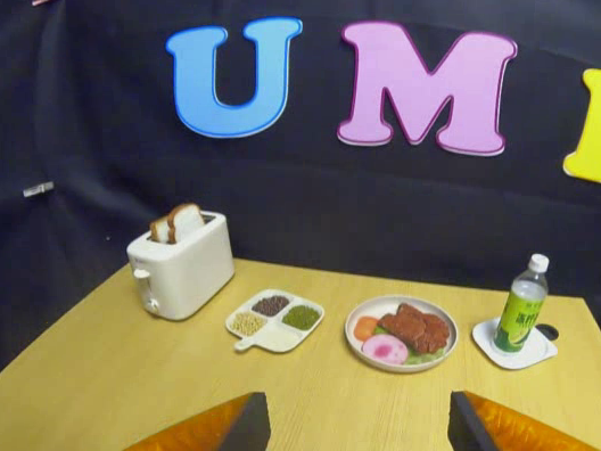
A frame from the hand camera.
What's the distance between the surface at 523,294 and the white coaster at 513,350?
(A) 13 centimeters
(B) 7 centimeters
(A) 13 centimeters
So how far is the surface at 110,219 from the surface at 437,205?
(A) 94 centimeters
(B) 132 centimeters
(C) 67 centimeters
(A) 94 centimeters
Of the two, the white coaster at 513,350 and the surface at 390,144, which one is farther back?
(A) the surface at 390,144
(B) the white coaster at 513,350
(A) the surface at 390,144
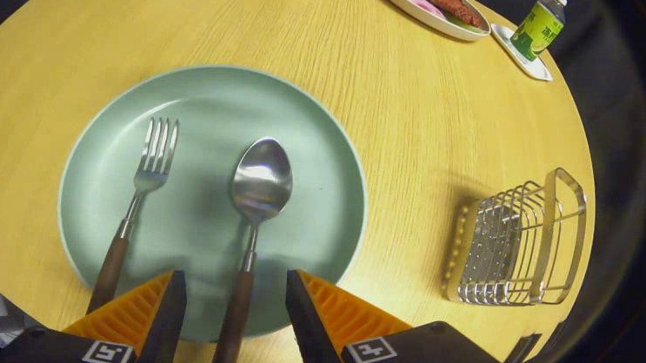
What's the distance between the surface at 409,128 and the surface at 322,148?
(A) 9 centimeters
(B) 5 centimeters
(A) 9 centimeters
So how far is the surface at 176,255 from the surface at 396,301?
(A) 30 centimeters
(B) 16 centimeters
(B) 16 centimeters
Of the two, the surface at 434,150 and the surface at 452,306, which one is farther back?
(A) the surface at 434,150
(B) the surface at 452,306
(A) the surface at 434,150
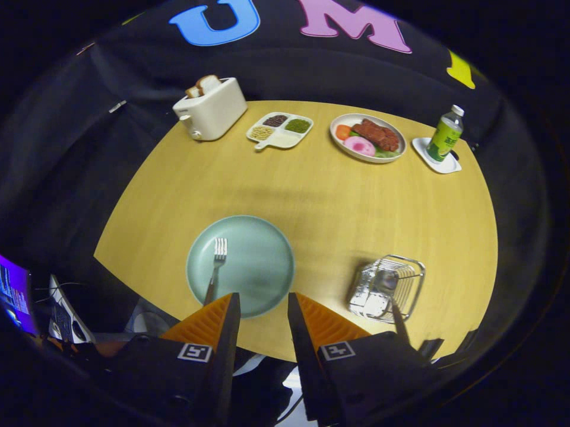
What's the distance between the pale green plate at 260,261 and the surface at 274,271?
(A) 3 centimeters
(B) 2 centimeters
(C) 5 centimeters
(A) 3 centimeters
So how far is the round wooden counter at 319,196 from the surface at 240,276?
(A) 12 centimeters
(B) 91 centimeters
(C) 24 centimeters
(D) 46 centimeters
(C) 24 centimeters
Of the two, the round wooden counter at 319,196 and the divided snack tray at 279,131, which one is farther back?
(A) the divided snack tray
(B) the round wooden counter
(A) the divided snack tray
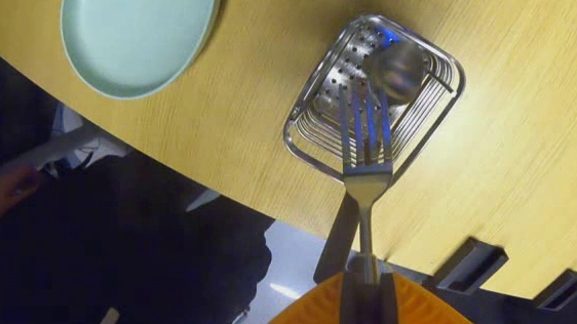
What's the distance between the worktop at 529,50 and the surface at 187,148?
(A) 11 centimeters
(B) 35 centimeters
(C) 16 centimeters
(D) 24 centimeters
(B) 35 centimeters
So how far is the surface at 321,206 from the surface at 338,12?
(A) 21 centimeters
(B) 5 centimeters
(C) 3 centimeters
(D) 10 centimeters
(A) 21 centimeters
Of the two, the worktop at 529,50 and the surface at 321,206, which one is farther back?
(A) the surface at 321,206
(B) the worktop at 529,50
(A) the surface at 321,206
